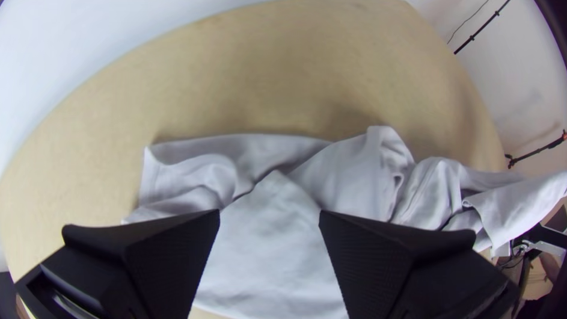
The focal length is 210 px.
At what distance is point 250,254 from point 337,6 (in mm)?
419

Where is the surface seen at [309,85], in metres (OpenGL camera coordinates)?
(0.033, 0.089, -0.238)

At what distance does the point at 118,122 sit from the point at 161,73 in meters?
0.079

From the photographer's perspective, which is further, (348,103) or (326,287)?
(348,103)

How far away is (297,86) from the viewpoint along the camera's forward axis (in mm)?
234

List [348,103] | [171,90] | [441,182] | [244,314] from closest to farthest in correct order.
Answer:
[244,314] → [441,182] → [171,90] → [348,103]

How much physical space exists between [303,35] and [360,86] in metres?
0.110

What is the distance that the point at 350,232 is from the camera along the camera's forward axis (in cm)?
7.6

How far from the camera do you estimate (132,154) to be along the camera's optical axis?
176 mm

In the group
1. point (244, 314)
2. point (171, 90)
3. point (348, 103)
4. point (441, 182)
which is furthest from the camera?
point (348, 103)

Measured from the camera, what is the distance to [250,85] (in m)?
0.222

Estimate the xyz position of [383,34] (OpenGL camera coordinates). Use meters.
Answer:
(0.195, 0.238, -0.312)

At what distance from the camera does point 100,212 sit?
0.151 metres

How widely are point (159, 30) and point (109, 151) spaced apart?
197mm

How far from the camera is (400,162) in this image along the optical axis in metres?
0.194

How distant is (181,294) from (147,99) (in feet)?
0.696

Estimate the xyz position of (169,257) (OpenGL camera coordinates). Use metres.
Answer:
(-0.040, -0.035, -0.060)

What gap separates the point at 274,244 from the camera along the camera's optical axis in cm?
15.0

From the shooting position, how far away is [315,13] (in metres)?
0.284

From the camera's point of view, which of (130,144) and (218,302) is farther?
(130,144)

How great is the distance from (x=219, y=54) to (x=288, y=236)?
22.0 centimetres

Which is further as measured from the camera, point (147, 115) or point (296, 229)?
point (147, 115)

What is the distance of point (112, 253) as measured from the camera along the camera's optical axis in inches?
1.39
